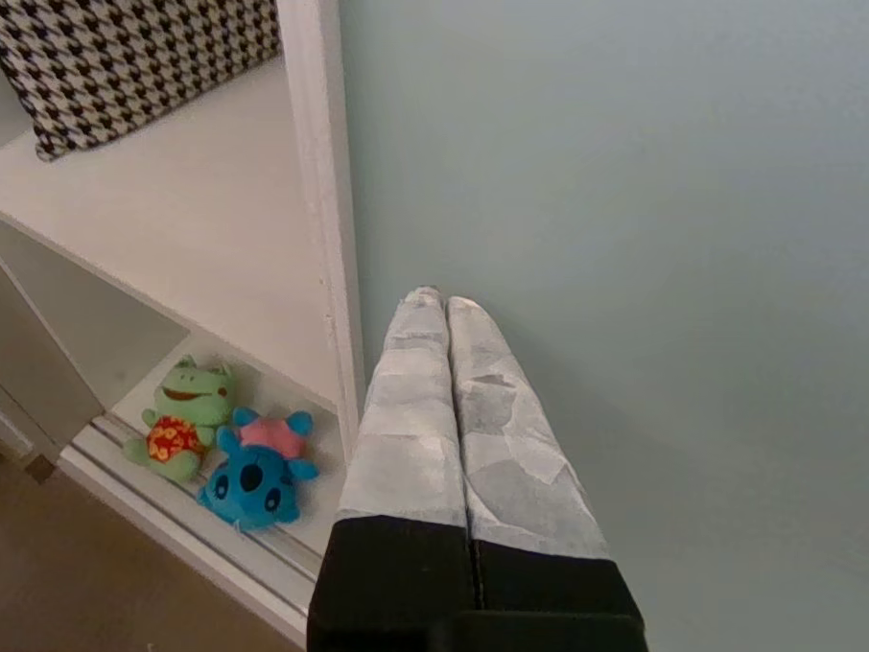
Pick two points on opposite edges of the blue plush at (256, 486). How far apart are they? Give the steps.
Real size ≈ 12.3 cm
Opposite edges: (215, 470), (298, 504)
Size in pixels = √((298 − 215)² + (504 − 470)²) = 90 px
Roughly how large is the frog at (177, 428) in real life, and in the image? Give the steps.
Real size ≈ 17.9 cm
Opposite edges: (153, 471), (214, 366)
Size in pixels = √((214 − 153)² + (471 − 366)²) = 121 px
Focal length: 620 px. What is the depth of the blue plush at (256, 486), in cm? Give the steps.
Depth = focal length × real size / size in pixels = 620 × 12.3 / 90 = 84.7 cm
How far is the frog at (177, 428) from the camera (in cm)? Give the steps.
Depth = focal length × real size / size in pixels = 620 × 17.9 / 121 = 91.7 cm
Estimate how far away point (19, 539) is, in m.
0.949
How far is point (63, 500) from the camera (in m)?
0.987
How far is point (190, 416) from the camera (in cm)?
90.6
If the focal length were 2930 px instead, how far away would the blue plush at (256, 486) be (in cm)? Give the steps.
Depth = focal length × real size / size in pixels = 2930 × 12.3 / 90 = 400.4 cm
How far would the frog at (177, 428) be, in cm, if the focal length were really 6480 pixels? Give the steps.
Depth = focal length × real size / size in pixels = 6480 × 17.9 / 121 = 958.6 cm
